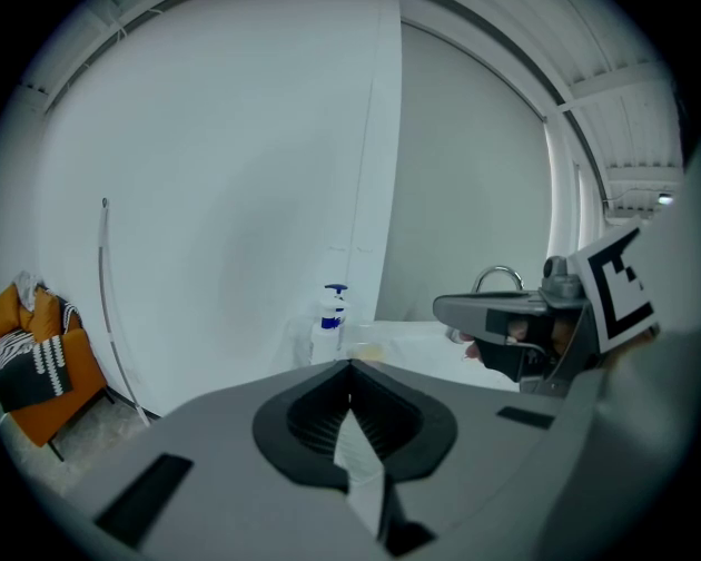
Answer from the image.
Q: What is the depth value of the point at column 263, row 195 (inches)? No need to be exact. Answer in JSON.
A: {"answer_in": 14}
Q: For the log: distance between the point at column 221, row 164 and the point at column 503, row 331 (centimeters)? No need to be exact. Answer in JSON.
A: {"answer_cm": 60}
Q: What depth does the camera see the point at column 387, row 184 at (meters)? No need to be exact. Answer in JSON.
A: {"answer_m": 0.40}
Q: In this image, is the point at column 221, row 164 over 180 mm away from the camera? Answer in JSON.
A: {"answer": true}
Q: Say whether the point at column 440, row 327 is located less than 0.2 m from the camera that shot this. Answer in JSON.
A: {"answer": false}
